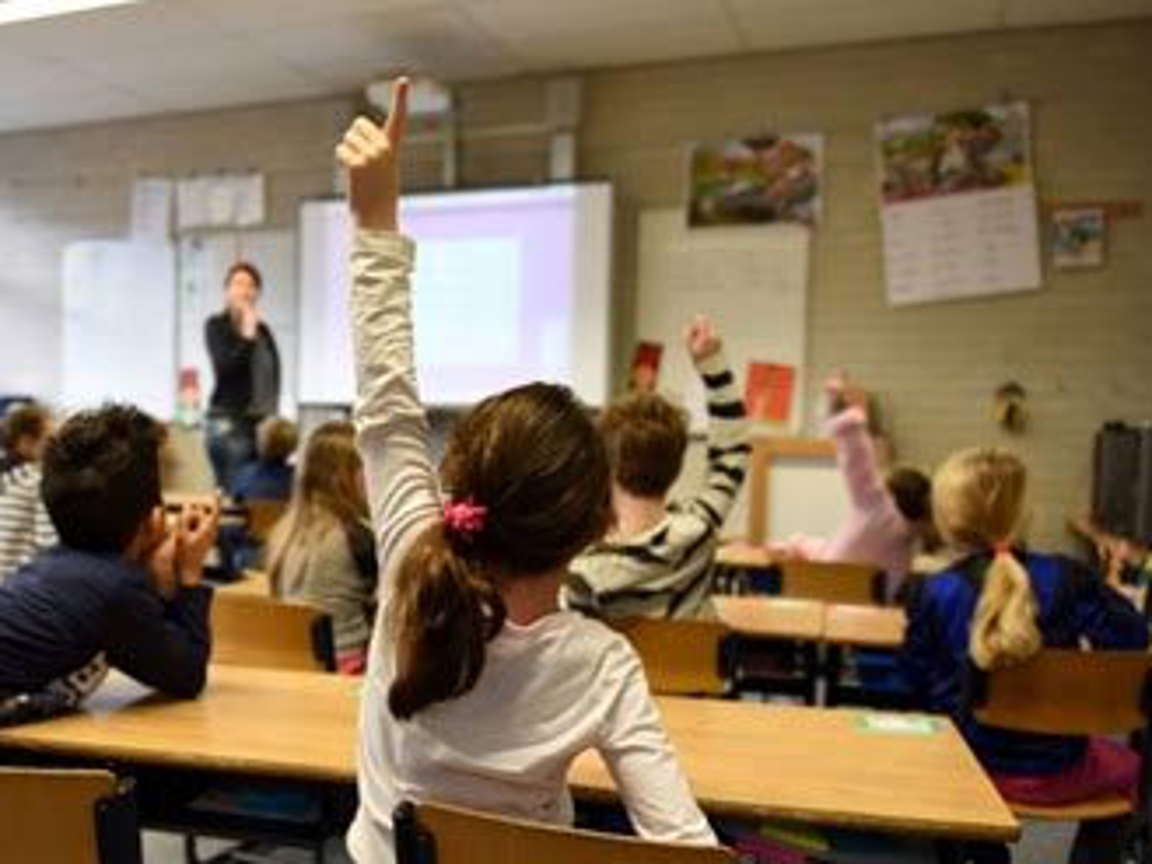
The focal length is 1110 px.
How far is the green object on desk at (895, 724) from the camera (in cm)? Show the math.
Edge pixels: (857, 721), (940, 726)
Physical span: about 12.1 cm
Span in the image = sqrt((940 - 857)^2 + (726 - 721)^2) = 83 px
Distance = focal length * physical span / span in the image = 1110 * 12.1 / 83 = 161.8 cm
